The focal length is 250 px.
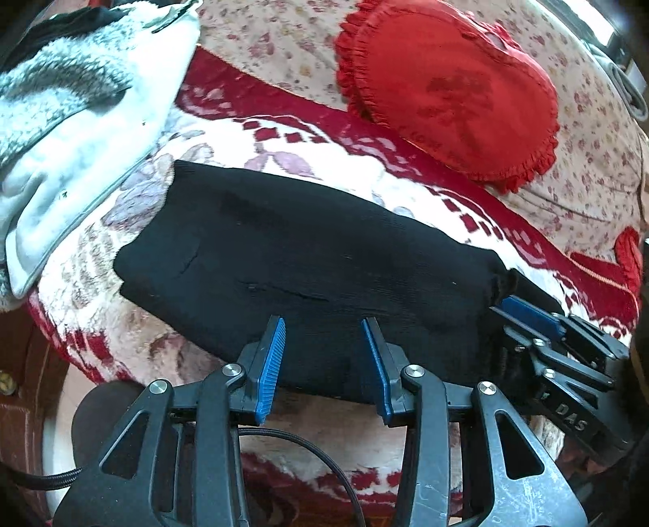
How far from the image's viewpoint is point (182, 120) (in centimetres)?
24.6

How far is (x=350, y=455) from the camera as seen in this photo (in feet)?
0.449

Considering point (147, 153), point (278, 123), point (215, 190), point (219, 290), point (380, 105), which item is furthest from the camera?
point (380, 105)

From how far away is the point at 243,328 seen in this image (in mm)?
120

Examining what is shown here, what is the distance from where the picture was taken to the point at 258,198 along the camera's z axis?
157 millimetres

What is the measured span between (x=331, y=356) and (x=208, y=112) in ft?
1.076

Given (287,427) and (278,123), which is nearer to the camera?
(287,427)

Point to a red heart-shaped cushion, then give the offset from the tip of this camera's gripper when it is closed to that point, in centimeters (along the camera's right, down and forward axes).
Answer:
(450, 85), offset (18.3, -29.0, 11.9)

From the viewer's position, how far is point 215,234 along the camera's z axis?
14.6 cm

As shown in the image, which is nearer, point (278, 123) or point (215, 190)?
point (215, 190)

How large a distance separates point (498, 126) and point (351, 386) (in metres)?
0.402

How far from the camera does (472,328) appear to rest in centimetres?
15.6

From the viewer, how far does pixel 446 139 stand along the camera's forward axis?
1.030 feet

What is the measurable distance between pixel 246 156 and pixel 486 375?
11.11 inches

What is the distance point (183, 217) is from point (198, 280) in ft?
0.158

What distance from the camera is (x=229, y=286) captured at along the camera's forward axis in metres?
0.133

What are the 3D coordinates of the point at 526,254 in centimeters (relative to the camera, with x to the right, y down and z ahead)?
(29.2, -1.6, 26.8)

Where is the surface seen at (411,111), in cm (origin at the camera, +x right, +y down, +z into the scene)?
(13.4, -22.9, 30.1)

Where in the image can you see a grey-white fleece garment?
[69,106]
